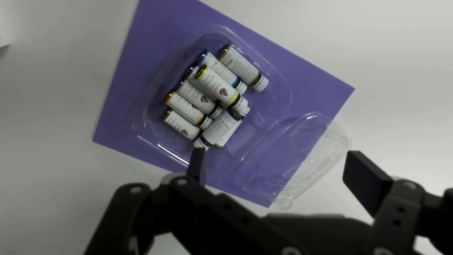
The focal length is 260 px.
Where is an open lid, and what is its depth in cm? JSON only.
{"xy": [325, 152], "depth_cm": 44.9}
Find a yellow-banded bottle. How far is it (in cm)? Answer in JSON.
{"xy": [217, 86], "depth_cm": 33.6}
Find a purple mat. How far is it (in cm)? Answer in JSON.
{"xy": [315, 81], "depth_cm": 39.1}
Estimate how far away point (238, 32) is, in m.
0.353
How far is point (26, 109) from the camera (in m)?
0.380
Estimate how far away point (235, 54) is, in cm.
34.4
